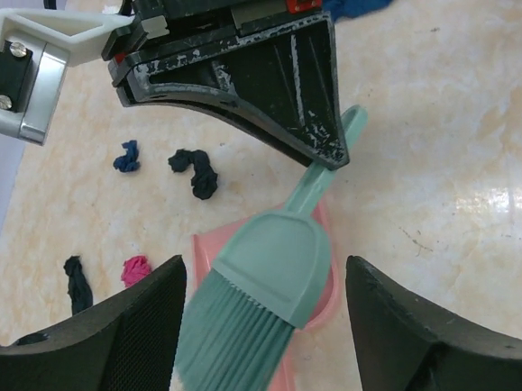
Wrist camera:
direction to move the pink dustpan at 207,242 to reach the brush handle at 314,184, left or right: right
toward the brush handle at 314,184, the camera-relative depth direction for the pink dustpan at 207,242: closer
